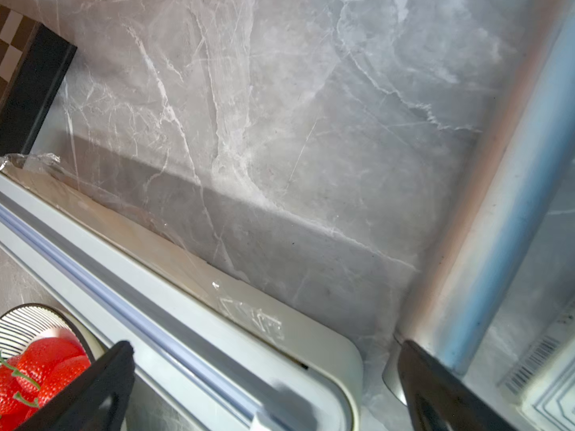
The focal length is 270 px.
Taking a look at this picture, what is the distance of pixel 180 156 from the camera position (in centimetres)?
22.6

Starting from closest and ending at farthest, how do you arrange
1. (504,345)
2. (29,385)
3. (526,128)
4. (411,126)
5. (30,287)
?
(526,128) → (504,345) → (411,126) → (29,385) → (30,287)

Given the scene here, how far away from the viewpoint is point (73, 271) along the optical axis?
16.5cm

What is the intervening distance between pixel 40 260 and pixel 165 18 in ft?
0.77

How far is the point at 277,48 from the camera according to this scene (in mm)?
208

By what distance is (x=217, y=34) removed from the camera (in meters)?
0.23

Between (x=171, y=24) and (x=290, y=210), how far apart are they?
0.22m

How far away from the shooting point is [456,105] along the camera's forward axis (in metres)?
0.16

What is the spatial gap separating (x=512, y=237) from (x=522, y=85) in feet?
0.21

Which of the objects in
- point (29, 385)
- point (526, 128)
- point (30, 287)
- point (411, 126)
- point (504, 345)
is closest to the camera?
point (526, 128)

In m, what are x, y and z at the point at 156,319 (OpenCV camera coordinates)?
(-0.070, 0.051, 0.139)

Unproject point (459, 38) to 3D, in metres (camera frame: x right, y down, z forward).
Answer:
(0.103, -0.100, 0.168)

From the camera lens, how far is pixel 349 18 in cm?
19.2

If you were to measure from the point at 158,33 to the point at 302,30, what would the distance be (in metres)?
0.16

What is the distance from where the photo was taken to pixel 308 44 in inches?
7.87

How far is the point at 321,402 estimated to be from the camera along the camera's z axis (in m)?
0.11

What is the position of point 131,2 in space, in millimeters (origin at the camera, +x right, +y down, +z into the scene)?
(-175, -222, 275)

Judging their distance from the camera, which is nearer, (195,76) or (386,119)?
(386,119)

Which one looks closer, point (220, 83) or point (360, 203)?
point (360, 203)

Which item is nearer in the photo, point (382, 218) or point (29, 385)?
point (382, 218)

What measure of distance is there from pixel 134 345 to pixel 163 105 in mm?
194

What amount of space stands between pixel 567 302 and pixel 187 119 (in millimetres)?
265

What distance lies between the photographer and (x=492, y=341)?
14.7 centimetres
